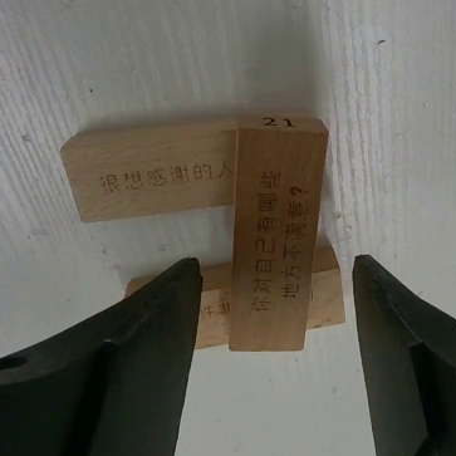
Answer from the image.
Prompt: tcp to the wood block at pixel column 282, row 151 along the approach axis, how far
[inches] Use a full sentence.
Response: Along the tool axis, the wood block at pixel column 282, row 151 sits beyond the tool tip by 0.6 inches.

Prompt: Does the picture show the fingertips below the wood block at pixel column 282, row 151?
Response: Yes.

